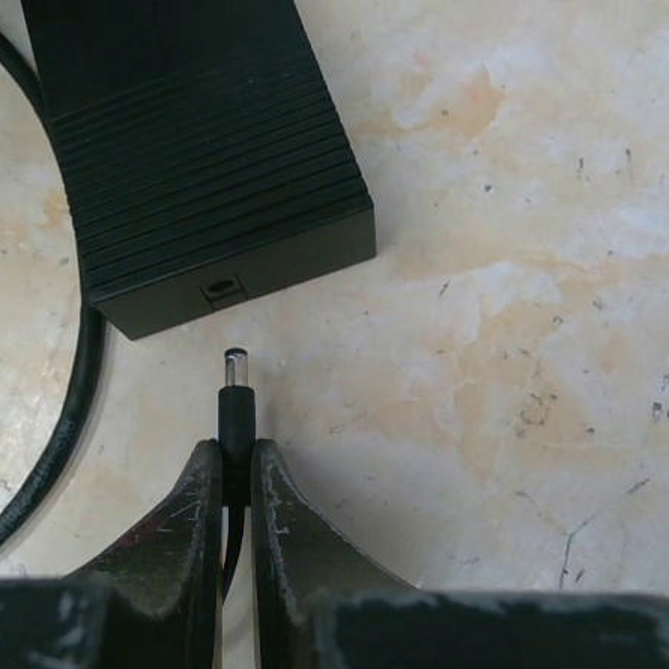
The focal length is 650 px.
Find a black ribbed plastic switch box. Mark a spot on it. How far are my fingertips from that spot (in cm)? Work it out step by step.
Where the fingertips would meet: pixel (243, 455), depth ≈ 14.9 cm
Black ribbed plastic switch box: pixel (221, 209), depth ≈ 14.4 cm
Ahead = object depth - fingertip depth = 14.4 - 14.9 = -0.5 cm
Right of the fingertips ≈ -0.5 cm
Down from the fingertips ≈ -5.5 cm
Distance = √(ahead² + right² + down²) = √((-0.5)² + (-0.5)² + (-5.5)²) = 5.5 cm
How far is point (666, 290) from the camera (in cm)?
15.1
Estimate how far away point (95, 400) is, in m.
0.167
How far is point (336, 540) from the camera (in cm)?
9.0
